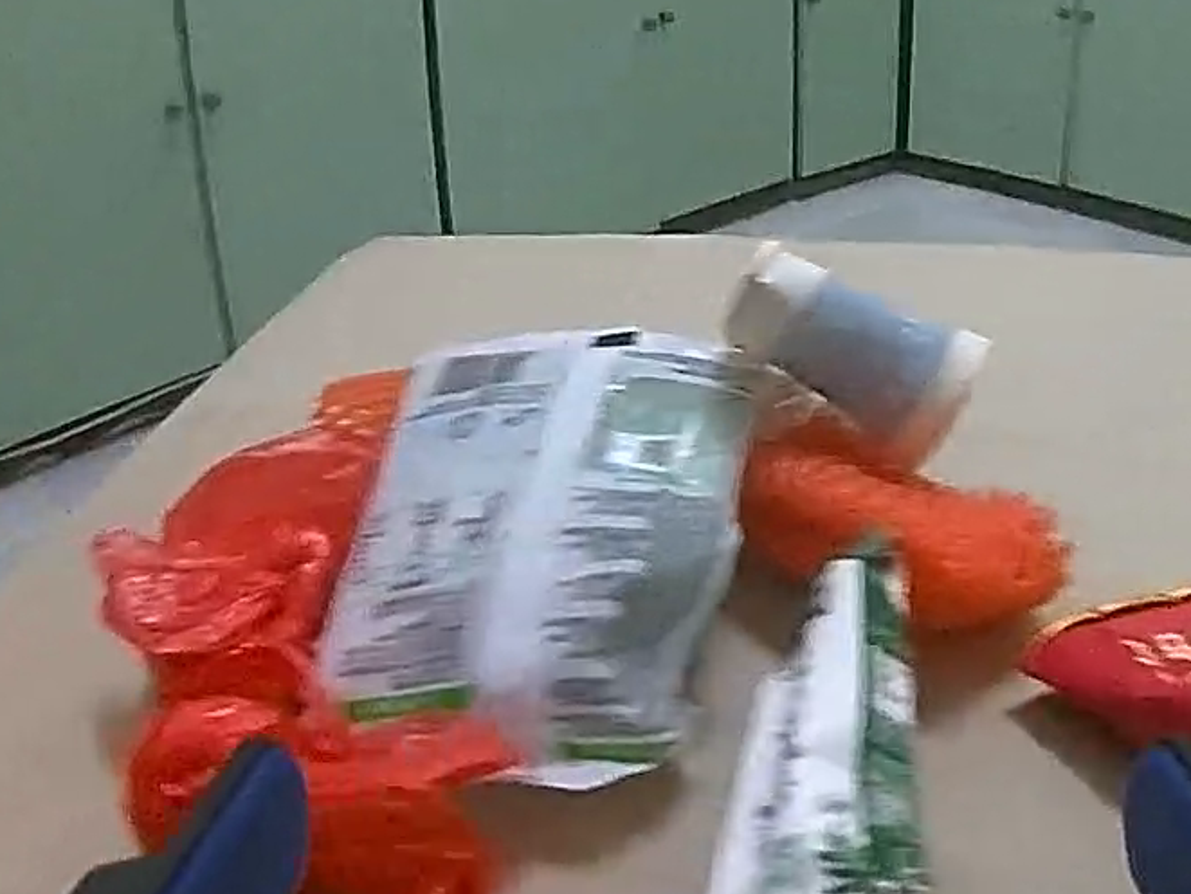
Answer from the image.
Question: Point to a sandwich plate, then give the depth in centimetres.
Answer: not found

Question: Where in the image do you see a blue-white cup, and how far from the camera (in centimetres)?
Answer: x=867, y=352, 32 cm

Question: Find a green-white wrapper. Give the pixel, then the depth in centimetres.
Answer: x=822, y=830, 21 cm

Question: Where in the image can you see a large silver-green bag?
Answer: x=534, y=559

